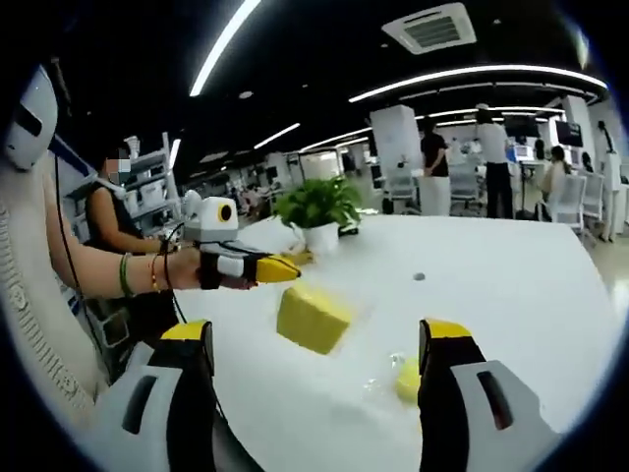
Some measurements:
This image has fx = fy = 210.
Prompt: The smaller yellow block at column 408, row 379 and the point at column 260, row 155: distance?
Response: Approximately 236.3 inches.

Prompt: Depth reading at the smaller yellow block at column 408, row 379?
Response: Approximately 9.3 inches.

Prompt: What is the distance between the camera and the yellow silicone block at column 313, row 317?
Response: Approximately 8.7 inches.

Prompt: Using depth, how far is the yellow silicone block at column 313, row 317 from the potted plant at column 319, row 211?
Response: Approximately 23.6 inches.

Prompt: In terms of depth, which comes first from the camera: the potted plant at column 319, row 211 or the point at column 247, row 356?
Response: The point at column 247, row 356.

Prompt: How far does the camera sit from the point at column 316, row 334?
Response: Approximately 8.7 inches.

